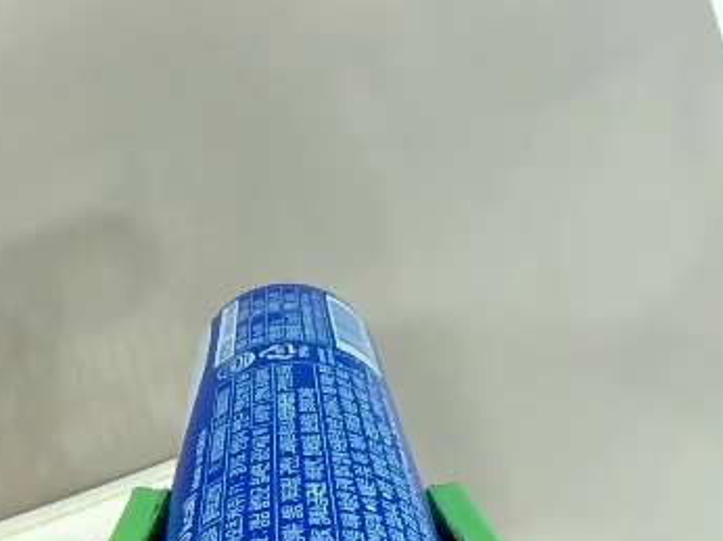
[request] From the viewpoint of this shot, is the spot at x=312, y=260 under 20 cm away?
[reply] Nope
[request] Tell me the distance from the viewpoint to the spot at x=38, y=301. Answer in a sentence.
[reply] The spot at x=38, y=301 lies at roughly 39.4 cm from the camera.
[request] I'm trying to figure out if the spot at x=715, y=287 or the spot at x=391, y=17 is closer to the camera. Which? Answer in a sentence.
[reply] Between the spot at x=715, y=287 and the spot at x=391, y=17, the one that comes first in depth is the spot at x=391, y=17.
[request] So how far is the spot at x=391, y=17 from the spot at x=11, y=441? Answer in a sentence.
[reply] The distance separating the spot at x=391, y=17 and the spot at x=11, y=441 is roughly 32.6 cm.
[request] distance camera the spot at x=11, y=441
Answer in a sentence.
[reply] The spot at x=11, y=441 lies at roughly 41.4 cm from the camera.
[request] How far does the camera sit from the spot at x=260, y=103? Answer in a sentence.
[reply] The distance from the camera to the spot at x=260, y=103 is 37.8 cm.
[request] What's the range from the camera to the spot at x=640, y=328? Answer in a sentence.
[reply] Relative to the camera, the spot at x=640, y=328 sits at a depth of 44.0 cm.
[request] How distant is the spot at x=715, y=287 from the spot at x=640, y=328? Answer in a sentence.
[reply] The direct distance between the spot at x=640, y=328 and the spot at x=715, y=287 works out to 5.7 cm.
